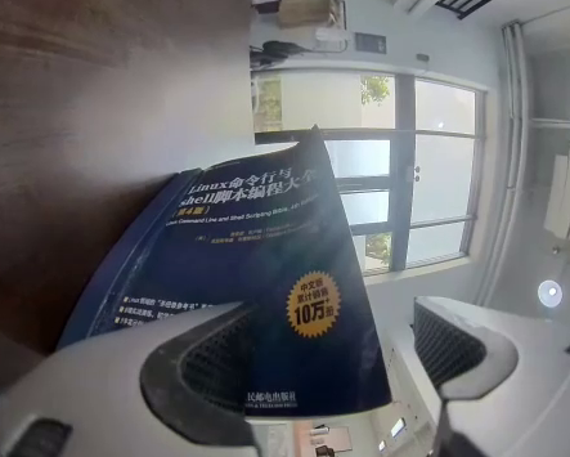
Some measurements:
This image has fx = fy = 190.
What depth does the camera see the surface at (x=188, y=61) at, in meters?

0.24

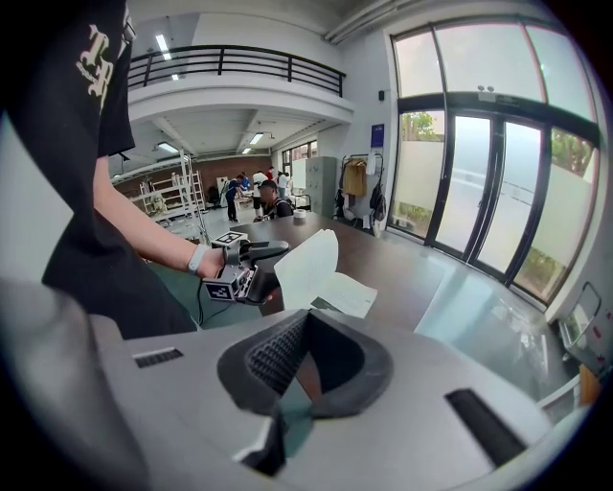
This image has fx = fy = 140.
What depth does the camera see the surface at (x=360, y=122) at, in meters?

2.52

